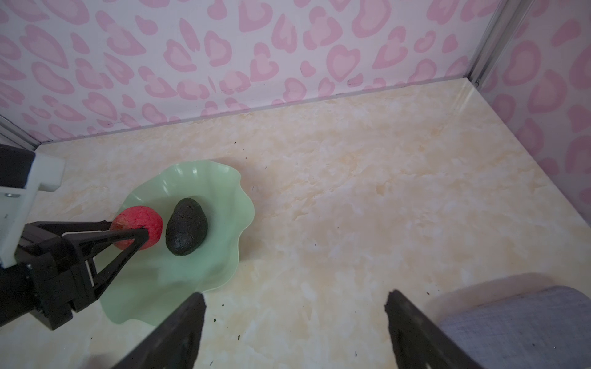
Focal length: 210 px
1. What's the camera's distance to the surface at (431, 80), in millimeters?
487 millimeters
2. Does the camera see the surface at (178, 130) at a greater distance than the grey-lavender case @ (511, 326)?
yes
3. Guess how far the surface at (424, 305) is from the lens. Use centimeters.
25.0 centimeters
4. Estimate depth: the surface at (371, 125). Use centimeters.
41.8 centimeters
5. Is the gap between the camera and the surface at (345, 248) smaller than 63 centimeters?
yes
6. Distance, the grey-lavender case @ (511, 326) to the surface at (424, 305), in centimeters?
7.3 centimeters
